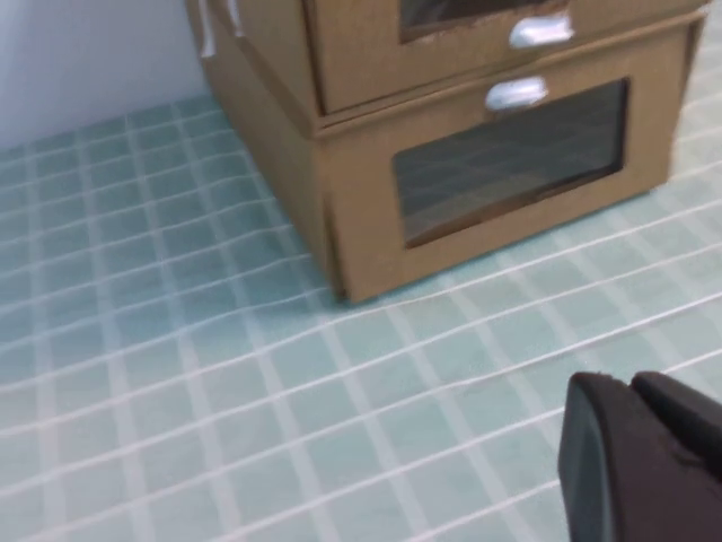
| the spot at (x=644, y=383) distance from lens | 0.111 meters |
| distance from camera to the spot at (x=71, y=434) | 0.440 meters |
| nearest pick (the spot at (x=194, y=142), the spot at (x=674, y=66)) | the spot at (x=674, y=66) |
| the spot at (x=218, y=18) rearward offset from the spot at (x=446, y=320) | 0.073 meters |
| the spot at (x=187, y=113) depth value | 0.703 meters |
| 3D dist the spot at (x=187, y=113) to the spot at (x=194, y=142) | 0.057 meters |
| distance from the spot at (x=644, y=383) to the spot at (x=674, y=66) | 0.431 meters |
